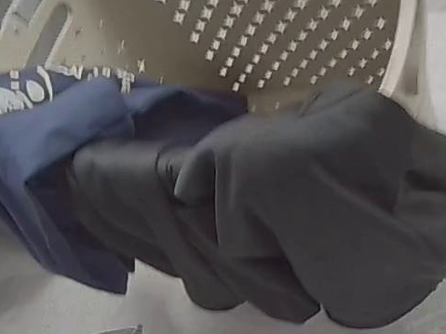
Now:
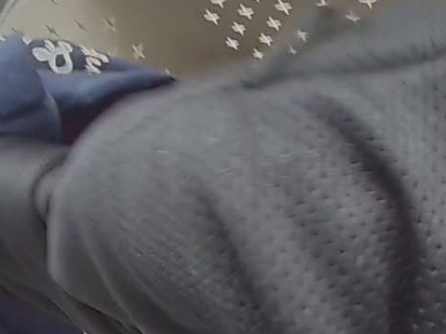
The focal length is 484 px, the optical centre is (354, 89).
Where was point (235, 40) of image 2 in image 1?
[212, 53]
